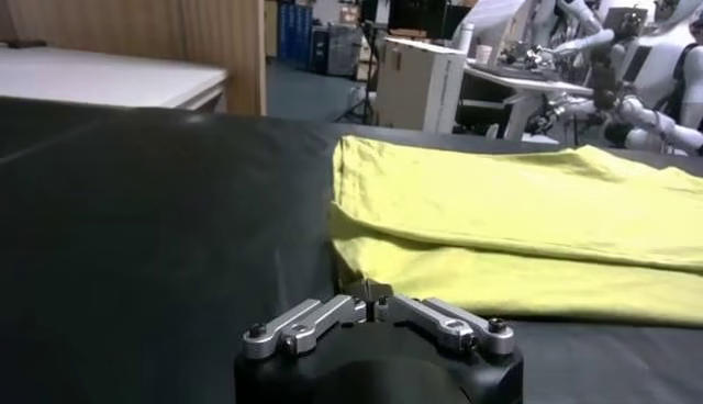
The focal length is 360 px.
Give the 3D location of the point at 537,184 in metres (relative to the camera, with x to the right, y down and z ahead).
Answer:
(0.233, -0.023, 0.452)

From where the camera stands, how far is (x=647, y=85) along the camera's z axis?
1730 mm

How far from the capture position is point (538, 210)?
388 mm

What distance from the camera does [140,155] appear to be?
42.2cm

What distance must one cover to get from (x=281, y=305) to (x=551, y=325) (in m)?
0.180

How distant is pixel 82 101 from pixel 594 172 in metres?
0.826

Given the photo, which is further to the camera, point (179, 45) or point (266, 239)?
point (179, 45)

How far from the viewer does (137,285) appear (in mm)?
235

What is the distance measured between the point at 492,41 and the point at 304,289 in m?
2.571

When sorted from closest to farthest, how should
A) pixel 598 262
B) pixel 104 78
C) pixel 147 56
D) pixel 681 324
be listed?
pixel 681 324, pixel 598 262, pixel 104 78, pixel 147 56

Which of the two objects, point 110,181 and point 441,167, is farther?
point 441,167

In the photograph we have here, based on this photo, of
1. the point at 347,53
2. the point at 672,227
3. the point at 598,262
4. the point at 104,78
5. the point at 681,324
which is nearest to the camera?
the point at 681,324

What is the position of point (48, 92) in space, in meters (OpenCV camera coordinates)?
(-0.545, -0.198, 0.641)

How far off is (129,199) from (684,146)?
210.1 centimetres

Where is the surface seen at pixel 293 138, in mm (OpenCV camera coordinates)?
(-85, -93, 522)

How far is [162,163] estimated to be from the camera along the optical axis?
1.335 feet

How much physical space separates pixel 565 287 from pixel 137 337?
0.951 ft

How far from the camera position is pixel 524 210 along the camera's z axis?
38.4cm

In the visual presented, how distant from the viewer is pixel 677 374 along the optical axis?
0.700 ft

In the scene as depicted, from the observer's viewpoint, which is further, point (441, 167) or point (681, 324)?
point (441, 167)

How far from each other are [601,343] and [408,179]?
0.805 feet

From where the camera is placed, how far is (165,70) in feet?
3.209

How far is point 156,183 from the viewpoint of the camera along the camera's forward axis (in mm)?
363
